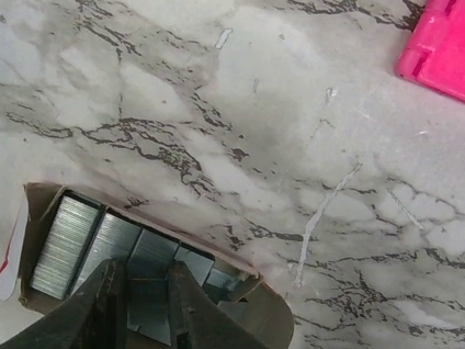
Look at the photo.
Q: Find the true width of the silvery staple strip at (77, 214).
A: 1.3 cm
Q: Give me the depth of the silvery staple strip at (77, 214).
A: 14.9 cm
